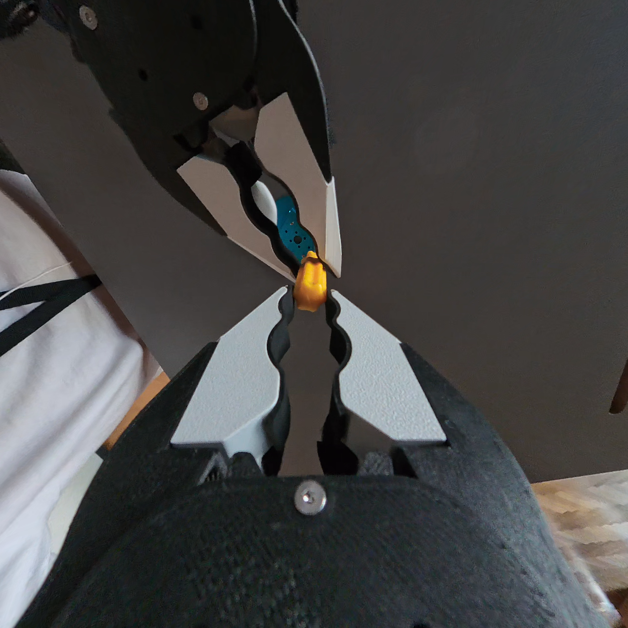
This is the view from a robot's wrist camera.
> Assess if the point at (41, 277) is at a larger distance from the camera than the point at (557, 78).
yes
> Between the point at (597, 288) and the point at (459, 179), how far is it? Use centimeters. Roughly is fine. Answer in a sentence.
Going straight from the point at (459, 179) to the point at (597, 288) covers 21 cm.
> How far away does the point at (459, 179) sit from the point where this was shot? Use centimeters. Roughly is fine. Answer in a sentence.
Measured from the camera, the point at (459, 179) is 24 cm away.
